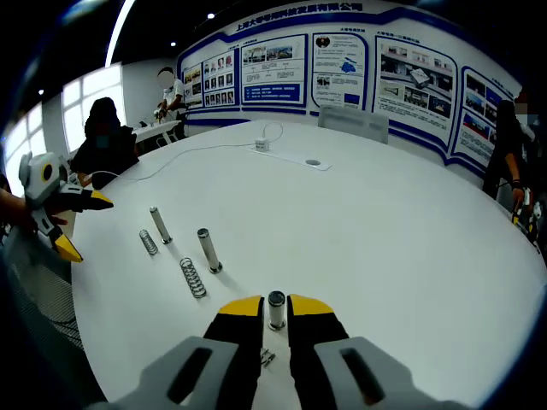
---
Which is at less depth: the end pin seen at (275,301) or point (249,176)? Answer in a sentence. The end pin seen at (275,301) is nearer the lens.
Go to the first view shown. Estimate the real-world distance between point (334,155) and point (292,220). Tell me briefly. Straight line: 35.3cm.
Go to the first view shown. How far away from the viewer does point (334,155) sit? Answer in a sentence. The depth is 52.3cm.
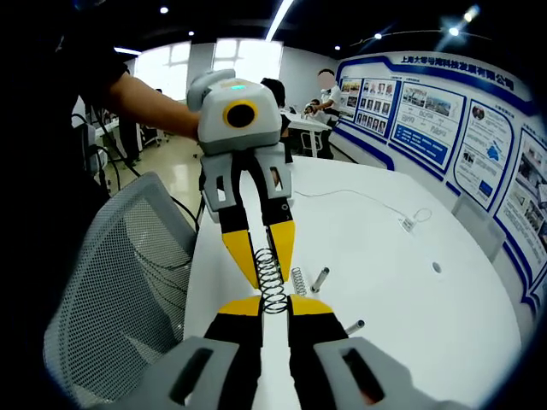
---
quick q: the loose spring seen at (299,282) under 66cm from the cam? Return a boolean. True
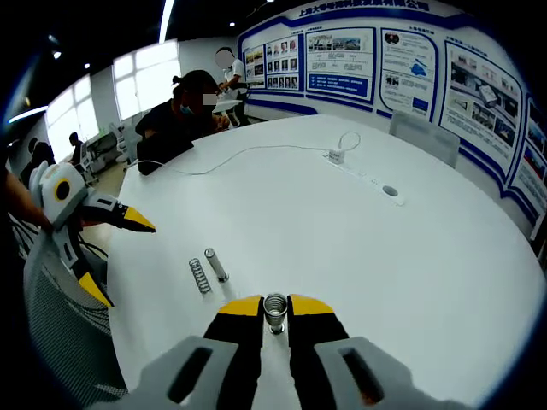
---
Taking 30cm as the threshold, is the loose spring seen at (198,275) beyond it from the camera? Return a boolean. False
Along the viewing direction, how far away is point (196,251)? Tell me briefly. Somewhere near 25.2cm.
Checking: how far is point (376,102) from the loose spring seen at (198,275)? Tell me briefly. Around 233.3cm.
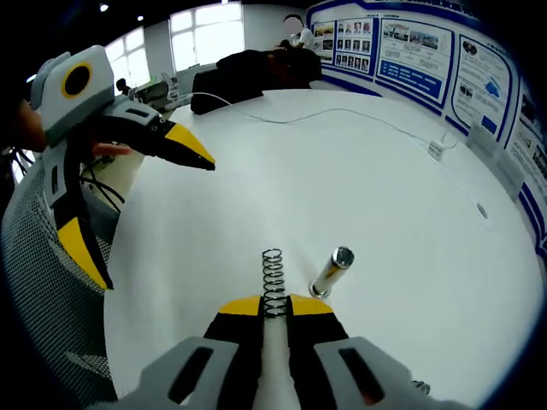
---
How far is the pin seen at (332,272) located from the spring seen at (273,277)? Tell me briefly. About 5.9cm.
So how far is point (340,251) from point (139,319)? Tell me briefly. Looks like 16.6cm.
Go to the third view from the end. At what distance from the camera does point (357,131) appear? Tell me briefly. Estimated at 320.5cm.
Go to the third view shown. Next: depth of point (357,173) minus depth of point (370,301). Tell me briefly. Around 23.2cm, I think.
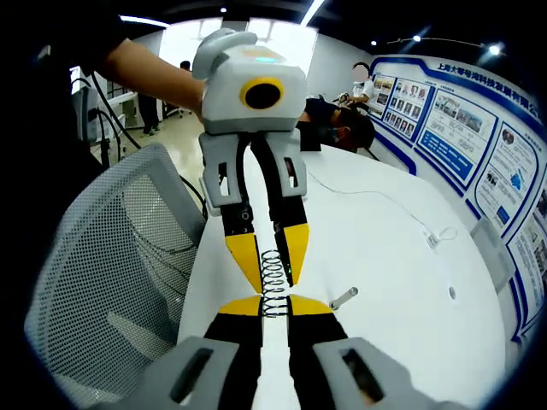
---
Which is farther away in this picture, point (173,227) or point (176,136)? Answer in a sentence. I think point (176,136).
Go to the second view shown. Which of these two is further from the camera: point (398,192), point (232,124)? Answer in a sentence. Point (398,192) sits farther back.
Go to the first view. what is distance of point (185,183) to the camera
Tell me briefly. Roughly 37.2cm.
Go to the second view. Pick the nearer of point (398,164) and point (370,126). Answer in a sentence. That's point (398,164).
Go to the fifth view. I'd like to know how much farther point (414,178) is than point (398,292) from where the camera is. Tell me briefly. Close to 51.6cm.
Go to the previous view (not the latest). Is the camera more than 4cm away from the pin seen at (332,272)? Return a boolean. True
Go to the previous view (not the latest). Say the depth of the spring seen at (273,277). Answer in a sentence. I'd say 13.3cm.
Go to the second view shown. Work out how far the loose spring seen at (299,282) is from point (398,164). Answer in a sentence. The distance is about 281.0cm.
